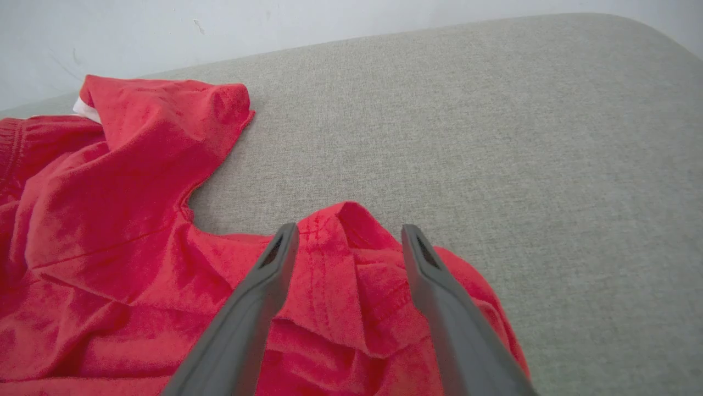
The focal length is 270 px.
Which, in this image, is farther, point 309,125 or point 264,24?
point 264,24

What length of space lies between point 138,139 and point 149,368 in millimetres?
109

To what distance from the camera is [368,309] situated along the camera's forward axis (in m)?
0.100

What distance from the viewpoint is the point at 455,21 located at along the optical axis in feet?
1.246

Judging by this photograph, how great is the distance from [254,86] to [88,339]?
0.217m

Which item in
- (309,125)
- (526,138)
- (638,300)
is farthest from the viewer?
(309,125)

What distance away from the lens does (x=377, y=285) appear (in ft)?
0.333

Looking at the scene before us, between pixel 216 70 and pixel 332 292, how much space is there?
296 mm

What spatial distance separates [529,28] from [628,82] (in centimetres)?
11.4

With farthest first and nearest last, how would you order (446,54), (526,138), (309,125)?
(446,54)
(309,125)
(526,138)

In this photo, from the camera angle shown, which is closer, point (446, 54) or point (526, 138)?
point (526, 138)

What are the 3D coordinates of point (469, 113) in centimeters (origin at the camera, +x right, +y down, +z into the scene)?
(8.2, -7.4, 18.5)

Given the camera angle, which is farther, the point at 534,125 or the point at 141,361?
the point at 534,125

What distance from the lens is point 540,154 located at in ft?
0.520

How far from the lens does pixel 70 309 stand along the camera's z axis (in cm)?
12.3

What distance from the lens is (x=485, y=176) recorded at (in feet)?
0.506

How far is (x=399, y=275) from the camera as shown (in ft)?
0.338

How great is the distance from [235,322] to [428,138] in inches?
6.16

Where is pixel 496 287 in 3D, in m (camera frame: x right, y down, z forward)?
(0.067, 0.032, 0.123)

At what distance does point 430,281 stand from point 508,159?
118mm

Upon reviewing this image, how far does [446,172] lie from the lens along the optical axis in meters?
0.159

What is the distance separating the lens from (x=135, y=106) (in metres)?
0.154

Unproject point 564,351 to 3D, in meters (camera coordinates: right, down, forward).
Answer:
(0.088, 0.055, 0.107)
